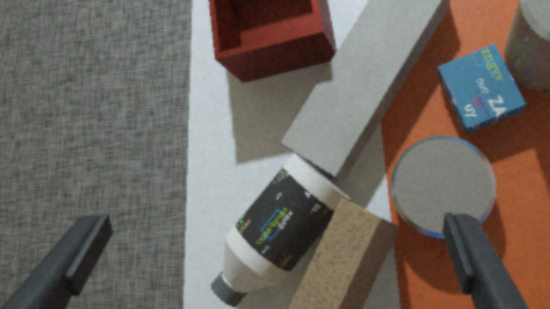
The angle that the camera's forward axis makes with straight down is 22°.
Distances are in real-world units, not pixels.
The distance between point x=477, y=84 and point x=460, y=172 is 8.0 cm.
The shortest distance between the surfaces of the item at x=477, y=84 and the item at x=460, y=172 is 1.1 cm.
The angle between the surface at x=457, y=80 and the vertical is 89°.
